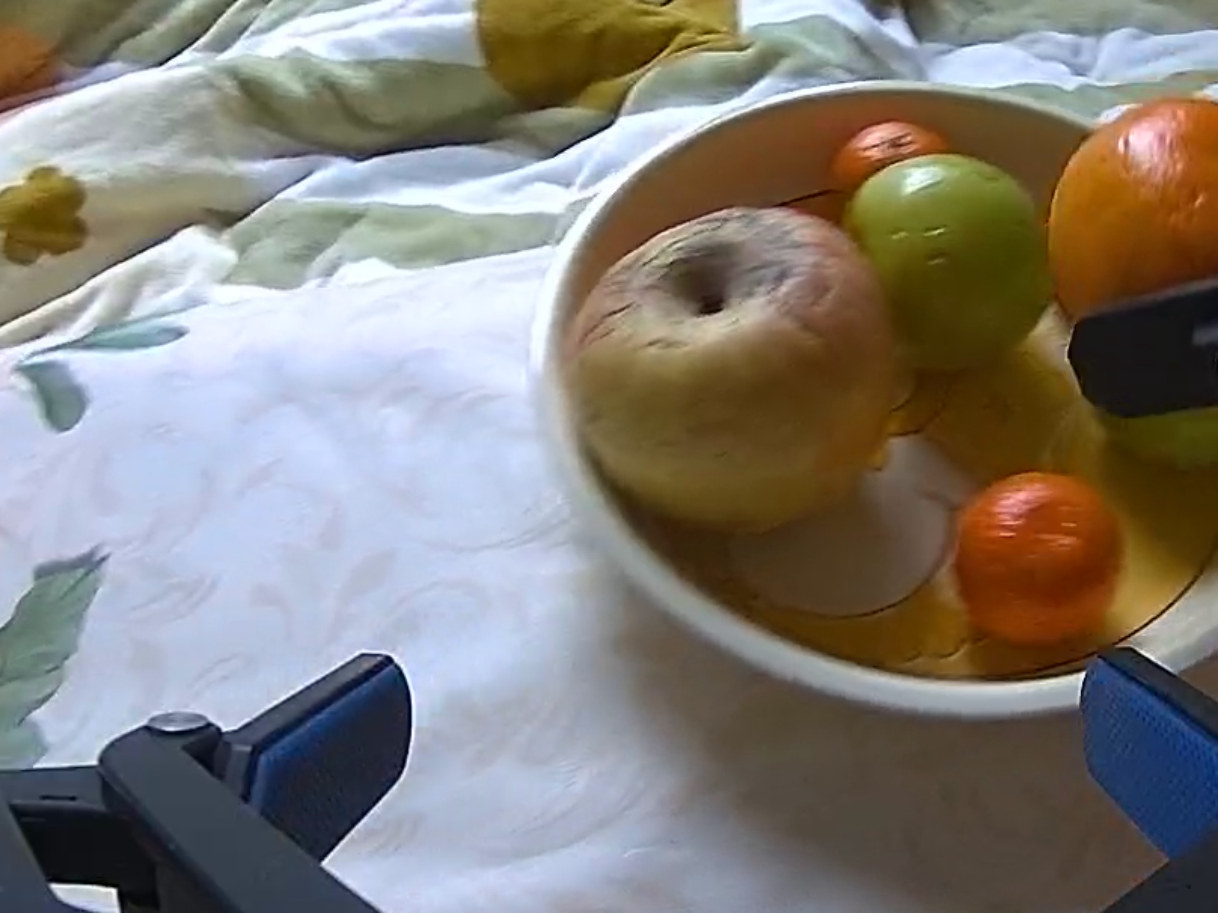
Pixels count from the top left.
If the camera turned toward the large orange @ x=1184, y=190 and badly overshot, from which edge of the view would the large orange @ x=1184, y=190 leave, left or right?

Left.

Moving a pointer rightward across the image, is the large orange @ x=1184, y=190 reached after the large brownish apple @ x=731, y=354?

Yes.

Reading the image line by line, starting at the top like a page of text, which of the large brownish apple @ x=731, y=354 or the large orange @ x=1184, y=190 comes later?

The large brownish apple.

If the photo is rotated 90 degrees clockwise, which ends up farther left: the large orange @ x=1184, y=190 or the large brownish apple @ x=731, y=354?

The large brownish apple.

